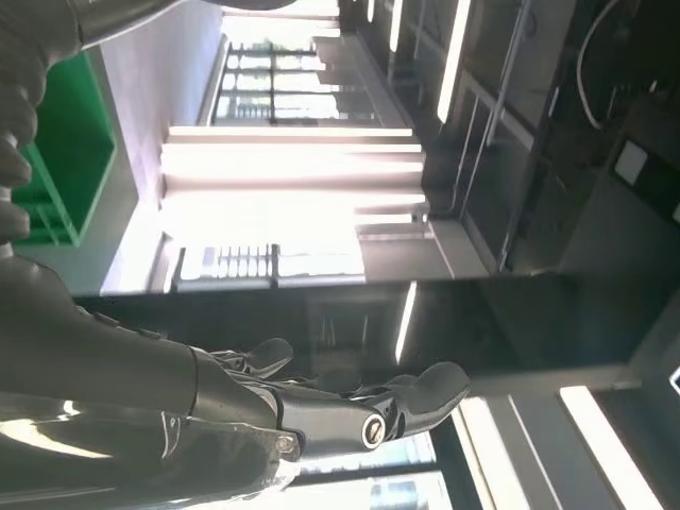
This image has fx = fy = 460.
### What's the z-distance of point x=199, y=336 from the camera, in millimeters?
about 426 mm

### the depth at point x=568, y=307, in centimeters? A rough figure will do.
about 49 cm

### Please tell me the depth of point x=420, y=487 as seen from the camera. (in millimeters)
about 2475 mm

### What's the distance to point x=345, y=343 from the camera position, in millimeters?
about 440 mm

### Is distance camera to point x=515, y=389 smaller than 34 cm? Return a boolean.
false

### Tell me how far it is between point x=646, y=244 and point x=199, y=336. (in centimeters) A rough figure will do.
about 43 cm

